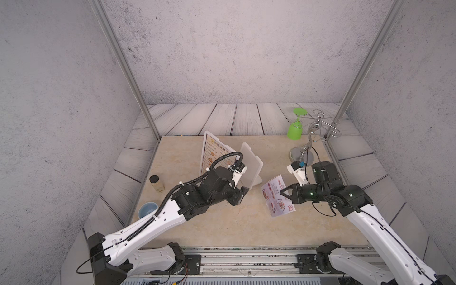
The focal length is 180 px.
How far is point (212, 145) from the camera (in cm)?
85.3
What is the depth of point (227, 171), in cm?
53.9
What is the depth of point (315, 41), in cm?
82.9
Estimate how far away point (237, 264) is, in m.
0.76
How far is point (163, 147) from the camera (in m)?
1.21
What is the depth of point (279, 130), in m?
1.25
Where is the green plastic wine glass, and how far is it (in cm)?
(295, 130), 102.4 cm
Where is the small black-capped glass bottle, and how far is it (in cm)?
(154, 179), 91.0 cm
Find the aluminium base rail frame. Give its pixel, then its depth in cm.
(237, 265), 75.8 cm
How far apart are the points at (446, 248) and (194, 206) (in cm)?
81.7
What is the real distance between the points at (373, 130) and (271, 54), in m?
0.62
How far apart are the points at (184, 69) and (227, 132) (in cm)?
48.1
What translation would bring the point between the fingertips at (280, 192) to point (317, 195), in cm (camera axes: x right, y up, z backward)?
9.0, 1.8, 11.9
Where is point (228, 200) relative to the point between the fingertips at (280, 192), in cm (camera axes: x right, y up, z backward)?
-20.3, -0.6, 8.7
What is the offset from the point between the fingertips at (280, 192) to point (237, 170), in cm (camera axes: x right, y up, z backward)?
-17.3, 10.0, 11.8
